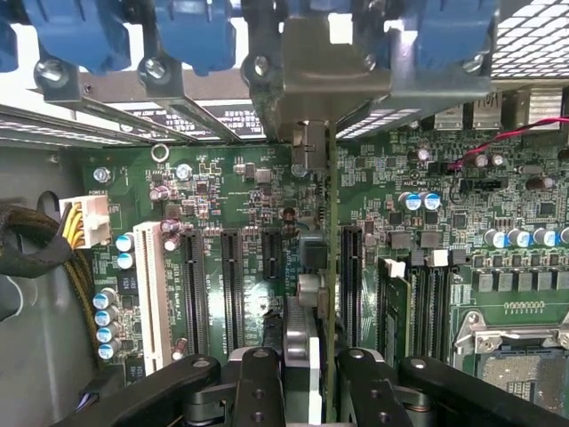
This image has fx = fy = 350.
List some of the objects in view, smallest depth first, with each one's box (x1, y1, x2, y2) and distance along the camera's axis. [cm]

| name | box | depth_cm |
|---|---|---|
| blue plastic clip | [22, 0, 131, 75] | 5.5 |
| blue plastic clip | [154, 0, 236, 77] | 5.6 |
| blue plastic clip | [403, 0, 497, 70] | 5.7 |
| black cable bundle | [0, 205, 99, 364] | 14.1 |
| white power connector | [59, 195, 111, 249] | 16.4 |
| blue silver capacitor | [420, 192, 441, 211] | 17.1 |
| white expansion slot | [133, 222, 172, 376] | 17.2 |
| blue silver capacitor | [398, 192, 422, 211] | 17.2 |
| blue silver capacitor | [116, 232, 134, 253] | 17.3 |
| black expansion slot | [341, 226, 363, 347] | 17.5 |
| blue silver capacitor | [92, 287, 116, 310] | 17.6 |
| blue silver capacitor | [94, 305, 118, 326] | 17.6 |
| blue silver capacitor | [96, 321, 119, 343] | 17.7 |
| black expansion slot | [220, 230, 244, 355] | 17.7 |
| black expansion slot | [180, 230, 209, 354] | 17.7 |
| black expansion slot | [261, 228, 283, 280] | 17.8 |
| blue silver capacitor | [98, 338, 121, 360] | 17.8 |
| green computer motherboard | [79, 132, 569, 415] | 18.5 |

